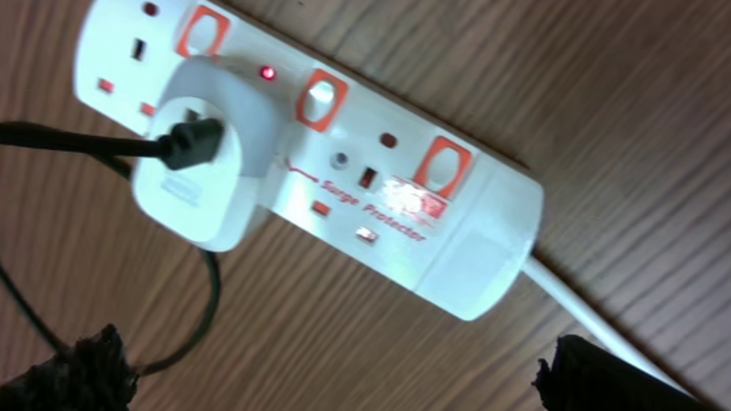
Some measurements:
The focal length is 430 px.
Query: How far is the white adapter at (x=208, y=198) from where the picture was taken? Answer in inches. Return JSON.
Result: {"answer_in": 5.8}
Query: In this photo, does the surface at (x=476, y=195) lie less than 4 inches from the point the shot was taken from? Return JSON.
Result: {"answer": false}
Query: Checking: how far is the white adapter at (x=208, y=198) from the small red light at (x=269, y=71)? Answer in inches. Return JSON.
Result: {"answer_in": 2.2}
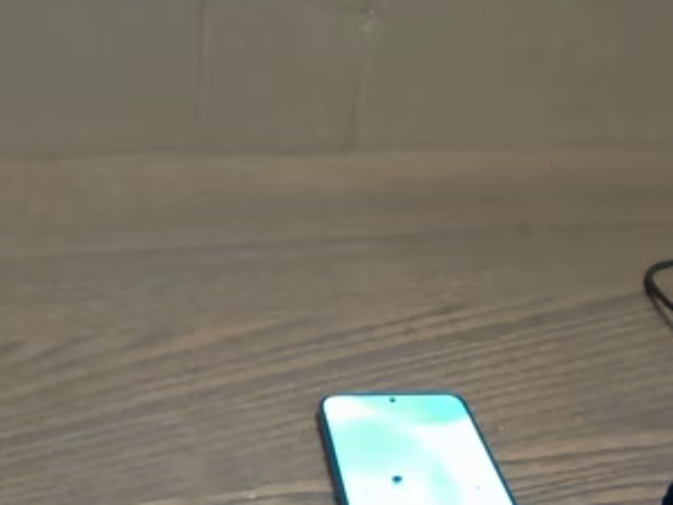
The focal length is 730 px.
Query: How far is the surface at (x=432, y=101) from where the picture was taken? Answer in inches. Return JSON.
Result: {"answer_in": 27.0}
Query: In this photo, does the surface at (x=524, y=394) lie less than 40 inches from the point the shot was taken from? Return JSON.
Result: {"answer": true}
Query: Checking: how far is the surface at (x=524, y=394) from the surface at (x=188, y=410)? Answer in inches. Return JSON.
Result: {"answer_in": 7.1}
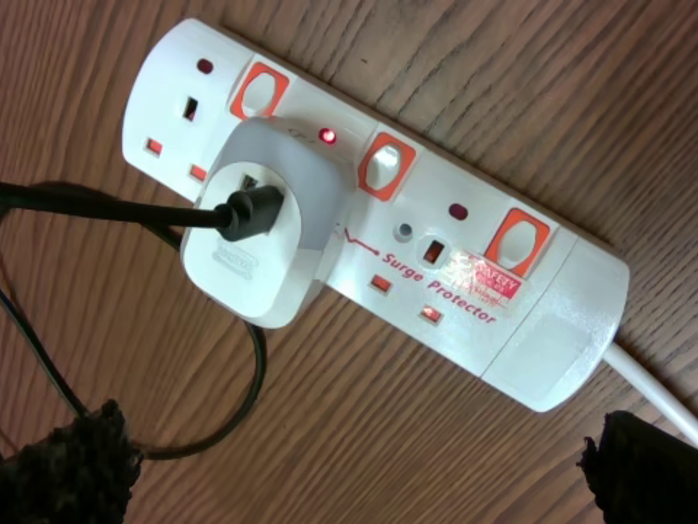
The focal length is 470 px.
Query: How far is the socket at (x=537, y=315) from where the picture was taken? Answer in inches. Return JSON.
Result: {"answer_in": 6.4}
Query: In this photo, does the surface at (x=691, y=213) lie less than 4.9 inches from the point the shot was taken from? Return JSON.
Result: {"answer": false}
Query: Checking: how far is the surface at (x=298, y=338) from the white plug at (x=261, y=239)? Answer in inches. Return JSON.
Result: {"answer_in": 3.6}
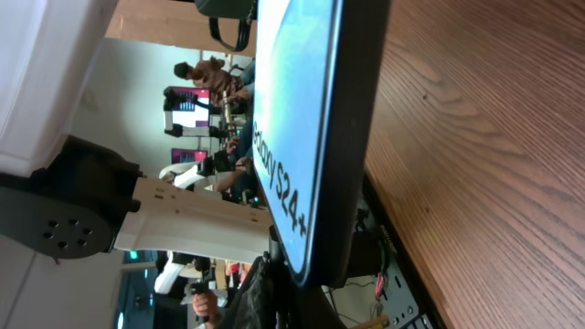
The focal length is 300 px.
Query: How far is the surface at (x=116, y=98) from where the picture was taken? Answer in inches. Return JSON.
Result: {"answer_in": 151.2}
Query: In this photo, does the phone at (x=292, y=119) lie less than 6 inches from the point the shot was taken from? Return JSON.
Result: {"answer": true}
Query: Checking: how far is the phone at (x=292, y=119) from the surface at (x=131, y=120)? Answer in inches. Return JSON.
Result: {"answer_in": 178.0}
